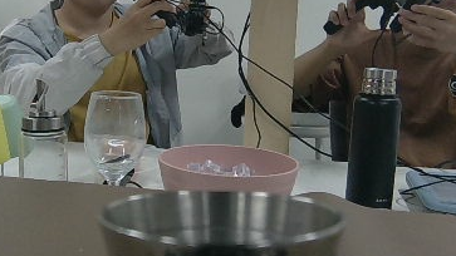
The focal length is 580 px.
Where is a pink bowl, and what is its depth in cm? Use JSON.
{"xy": [280, 176], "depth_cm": 74.5}
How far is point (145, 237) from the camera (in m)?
0.210
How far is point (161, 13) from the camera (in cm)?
120.6
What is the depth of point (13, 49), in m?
1.380
